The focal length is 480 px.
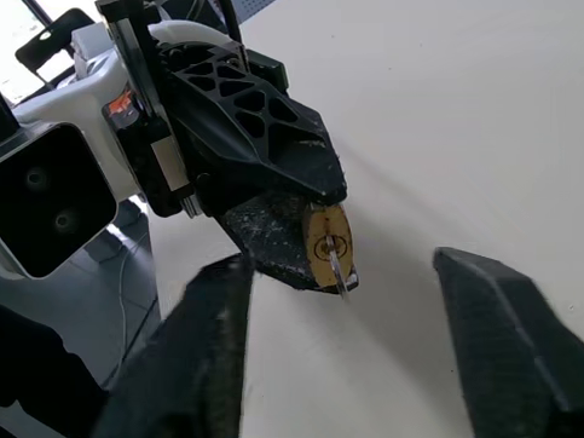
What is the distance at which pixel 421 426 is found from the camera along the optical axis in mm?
182

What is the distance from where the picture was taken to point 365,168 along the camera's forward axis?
1.011ft

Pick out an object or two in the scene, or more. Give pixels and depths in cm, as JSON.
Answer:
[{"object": "key", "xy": [334, 271], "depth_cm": 11.6}]

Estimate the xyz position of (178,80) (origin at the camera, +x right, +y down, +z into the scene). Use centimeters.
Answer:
(-3.3, -4.0, 13.9)

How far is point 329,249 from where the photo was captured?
0.372 ft

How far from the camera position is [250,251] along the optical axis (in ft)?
0.459

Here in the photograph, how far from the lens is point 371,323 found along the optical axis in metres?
0.226

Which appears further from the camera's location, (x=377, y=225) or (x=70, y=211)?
(x=377, y=225)

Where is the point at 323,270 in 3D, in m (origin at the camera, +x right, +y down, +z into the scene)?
(0.008, 0.013, 0.116)

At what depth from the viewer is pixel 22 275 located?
0.142 metres

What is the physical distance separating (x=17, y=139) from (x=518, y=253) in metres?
0.201

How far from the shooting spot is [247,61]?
0.512ft

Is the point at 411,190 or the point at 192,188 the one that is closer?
the point at 192,188

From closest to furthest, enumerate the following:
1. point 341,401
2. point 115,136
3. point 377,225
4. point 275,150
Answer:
point 275,150 → point 115,136 → point 341,401 → point 377,225

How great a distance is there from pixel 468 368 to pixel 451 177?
197 mm

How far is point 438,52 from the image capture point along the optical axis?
0.363 m

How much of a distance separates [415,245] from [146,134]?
0.501 ft

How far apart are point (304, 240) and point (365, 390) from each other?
0.107 meters
